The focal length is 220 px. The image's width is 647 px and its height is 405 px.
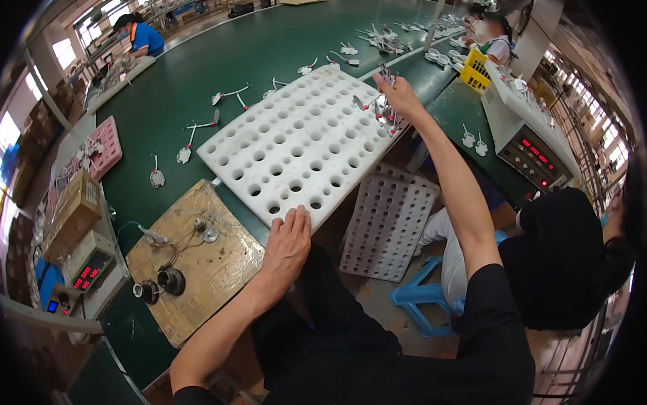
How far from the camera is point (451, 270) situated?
634mm

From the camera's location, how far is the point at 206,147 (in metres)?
0.506

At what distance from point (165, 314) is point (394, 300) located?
1.088 metres

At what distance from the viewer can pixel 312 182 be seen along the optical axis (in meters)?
0.485

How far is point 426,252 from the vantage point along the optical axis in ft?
4.131

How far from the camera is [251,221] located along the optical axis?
0.474 meters

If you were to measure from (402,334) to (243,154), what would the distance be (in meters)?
1.230

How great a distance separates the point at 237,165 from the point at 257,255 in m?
0.222

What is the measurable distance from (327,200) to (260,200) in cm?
14.6

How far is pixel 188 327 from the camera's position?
0.343 meters

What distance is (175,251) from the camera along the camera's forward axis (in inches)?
15.82

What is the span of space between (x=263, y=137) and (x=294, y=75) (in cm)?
38.9

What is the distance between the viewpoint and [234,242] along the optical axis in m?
0.429

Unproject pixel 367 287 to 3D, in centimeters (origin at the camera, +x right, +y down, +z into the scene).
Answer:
(24.9, 48.0, 113.5)

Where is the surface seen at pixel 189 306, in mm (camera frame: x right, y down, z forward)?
(-287, 226, 360)

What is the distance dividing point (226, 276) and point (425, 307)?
154.9 cm

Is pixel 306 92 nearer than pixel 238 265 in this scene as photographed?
No

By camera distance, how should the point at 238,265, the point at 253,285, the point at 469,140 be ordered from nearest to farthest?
the point at 253,285 → the point at 238,265 → the point at 469,140

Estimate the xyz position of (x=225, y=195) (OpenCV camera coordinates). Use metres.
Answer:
(-0.245, -0.016, 0.500)

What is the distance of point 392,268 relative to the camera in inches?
43.84

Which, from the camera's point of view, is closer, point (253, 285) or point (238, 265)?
point (253, 285)

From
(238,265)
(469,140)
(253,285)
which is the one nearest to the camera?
(253,285)
